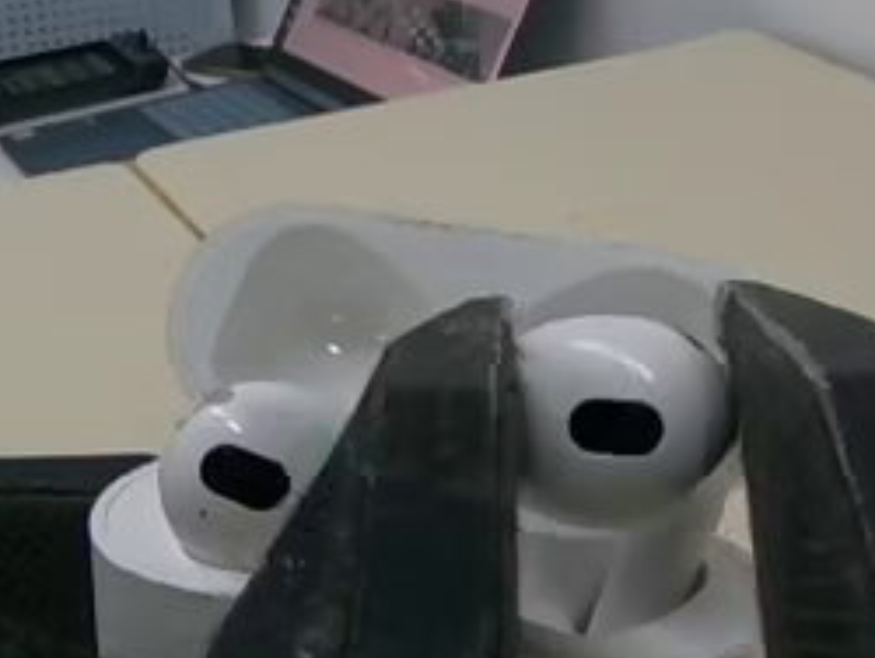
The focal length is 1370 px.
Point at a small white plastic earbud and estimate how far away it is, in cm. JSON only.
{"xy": [246, 456], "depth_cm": 11.1}
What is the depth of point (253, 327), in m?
0.117
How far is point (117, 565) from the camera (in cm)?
10.8
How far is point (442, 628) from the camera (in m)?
0.063
